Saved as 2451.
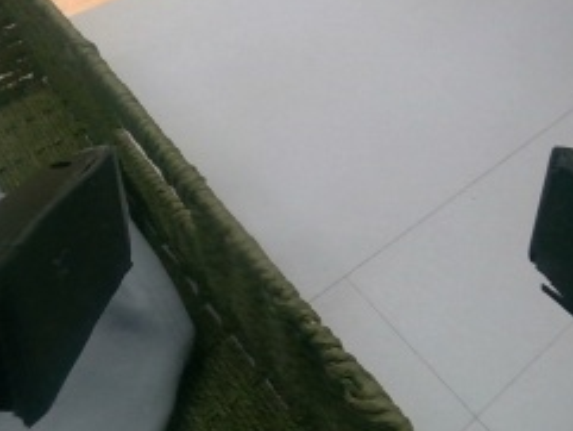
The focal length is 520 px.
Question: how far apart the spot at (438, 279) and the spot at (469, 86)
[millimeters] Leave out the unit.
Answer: 156

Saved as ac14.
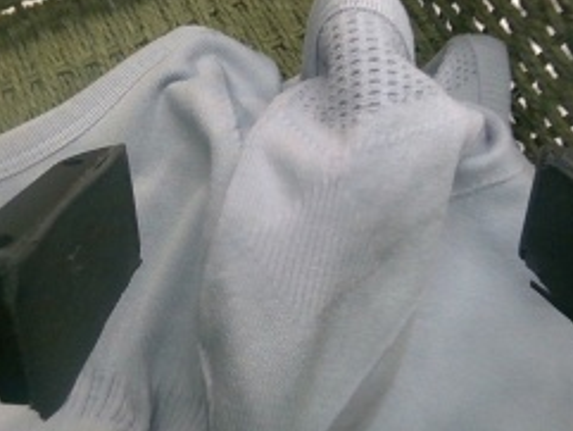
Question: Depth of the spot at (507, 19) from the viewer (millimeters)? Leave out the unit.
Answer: 191

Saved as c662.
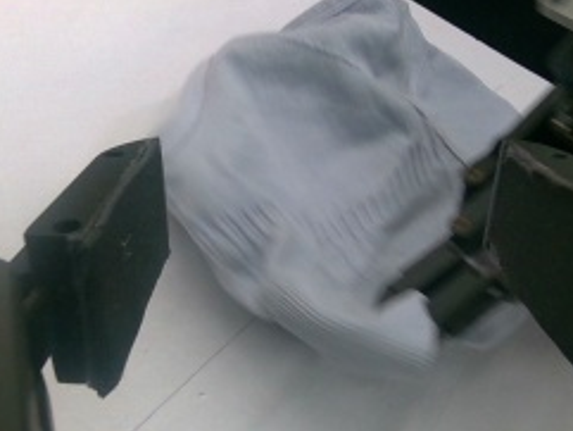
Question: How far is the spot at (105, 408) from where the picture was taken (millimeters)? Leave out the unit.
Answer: 197

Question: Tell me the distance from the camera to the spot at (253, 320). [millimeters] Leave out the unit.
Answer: 241

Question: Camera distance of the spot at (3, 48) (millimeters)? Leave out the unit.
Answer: 319

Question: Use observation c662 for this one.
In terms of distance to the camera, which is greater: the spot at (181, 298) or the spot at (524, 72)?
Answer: spot at (524, 72)

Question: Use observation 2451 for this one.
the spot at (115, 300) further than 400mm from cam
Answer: Nope.

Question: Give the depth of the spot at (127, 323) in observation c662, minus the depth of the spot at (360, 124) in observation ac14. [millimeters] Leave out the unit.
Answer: -26

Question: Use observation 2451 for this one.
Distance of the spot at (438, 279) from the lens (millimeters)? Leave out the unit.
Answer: 274

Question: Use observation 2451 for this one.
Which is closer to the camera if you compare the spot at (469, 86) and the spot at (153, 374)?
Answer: spot at (153, 374)

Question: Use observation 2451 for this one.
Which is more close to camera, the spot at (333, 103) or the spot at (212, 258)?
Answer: spot at (212, 258)

